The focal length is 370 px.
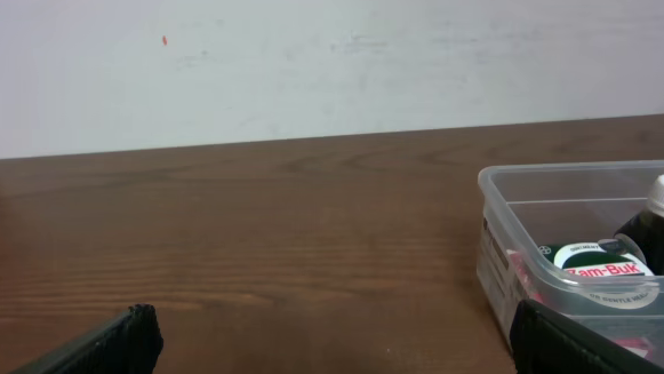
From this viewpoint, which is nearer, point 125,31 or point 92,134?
point 125,31

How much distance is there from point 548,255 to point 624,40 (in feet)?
1.62

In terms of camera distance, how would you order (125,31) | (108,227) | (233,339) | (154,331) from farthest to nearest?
(125,31) > (108,227) > (233,339) > (154,331)

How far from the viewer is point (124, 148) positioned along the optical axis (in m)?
0.60

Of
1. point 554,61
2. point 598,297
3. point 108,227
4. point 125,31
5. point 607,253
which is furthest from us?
point 554,61

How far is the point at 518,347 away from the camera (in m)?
0.09

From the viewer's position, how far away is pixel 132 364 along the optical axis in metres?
0.08

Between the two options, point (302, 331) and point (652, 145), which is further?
point (652, 145)

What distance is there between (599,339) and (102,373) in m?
0.10

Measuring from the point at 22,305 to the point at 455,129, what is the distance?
601mm

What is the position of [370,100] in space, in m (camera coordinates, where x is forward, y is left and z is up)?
(0.589, -0.061, 0.137)

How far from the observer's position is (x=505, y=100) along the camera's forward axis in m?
0.60

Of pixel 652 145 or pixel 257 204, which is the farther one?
pixel 652 145

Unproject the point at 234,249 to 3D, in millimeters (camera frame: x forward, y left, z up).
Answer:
(381, 100, -65)

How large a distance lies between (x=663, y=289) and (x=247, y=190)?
40.7 centimetres

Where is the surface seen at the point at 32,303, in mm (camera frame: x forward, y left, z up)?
(327, 271, -106)

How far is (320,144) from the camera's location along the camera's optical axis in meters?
0.59

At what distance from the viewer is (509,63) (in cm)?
57.2

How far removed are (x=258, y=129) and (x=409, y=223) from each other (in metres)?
0.31

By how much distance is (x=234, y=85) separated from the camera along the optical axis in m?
0.56

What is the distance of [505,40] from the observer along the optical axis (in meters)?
0.55

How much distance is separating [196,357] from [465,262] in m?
0.25

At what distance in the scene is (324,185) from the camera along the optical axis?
0.48m
